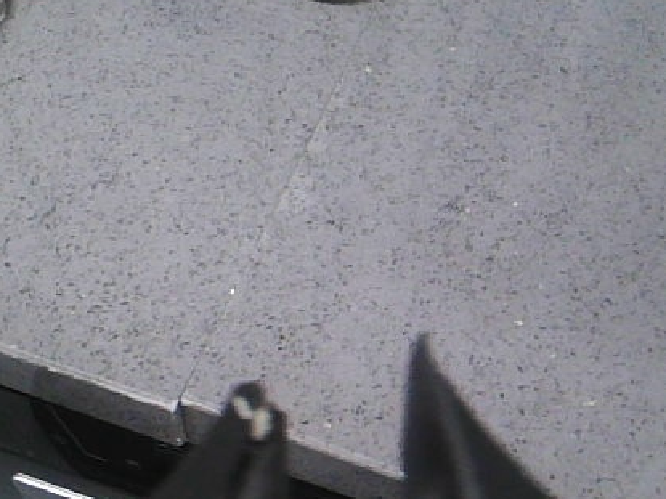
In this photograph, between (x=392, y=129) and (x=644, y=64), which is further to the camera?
(x=644, y=64)

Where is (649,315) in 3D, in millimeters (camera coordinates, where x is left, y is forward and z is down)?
(-146, 371, 30)

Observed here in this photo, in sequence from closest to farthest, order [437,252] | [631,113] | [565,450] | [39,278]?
[565,450] < [39,278] < [437,252] < [631,113]

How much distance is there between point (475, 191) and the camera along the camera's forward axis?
16.10 inches

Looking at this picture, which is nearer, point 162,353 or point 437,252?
point 162,353

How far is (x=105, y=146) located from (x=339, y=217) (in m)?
0.13

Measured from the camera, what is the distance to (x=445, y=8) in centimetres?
49.9

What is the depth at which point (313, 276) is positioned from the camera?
0.37 meters

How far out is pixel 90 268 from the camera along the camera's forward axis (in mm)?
364

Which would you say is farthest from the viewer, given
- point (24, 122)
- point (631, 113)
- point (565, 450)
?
point (631, 113)

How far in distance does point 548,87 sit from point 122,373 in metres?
0.29

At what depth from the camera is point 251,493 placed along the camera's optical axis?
0.09 metres

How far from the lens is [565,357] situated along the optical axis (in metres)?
0.35

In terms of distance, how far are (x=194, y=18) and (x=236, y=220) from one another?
158mm

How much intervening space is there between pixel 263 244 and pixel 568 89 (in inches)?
8.30

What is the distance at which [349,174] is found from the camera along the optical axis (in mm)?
410

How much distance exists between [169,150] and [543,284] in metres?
0.20

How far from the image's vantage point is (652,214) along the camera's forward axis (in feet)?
1.34

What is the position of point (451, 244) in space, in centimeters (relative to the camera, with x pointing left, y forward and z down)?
(-5.8, 38.7, -0.2)

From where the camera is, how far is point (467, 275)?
0.38 m

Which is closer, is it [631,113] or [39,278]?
[39,278]

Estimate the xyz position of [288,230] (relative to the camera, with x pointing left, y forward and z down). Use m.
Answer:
(0.022, 0.385, -0.009)

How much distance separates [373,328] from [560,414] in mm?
87
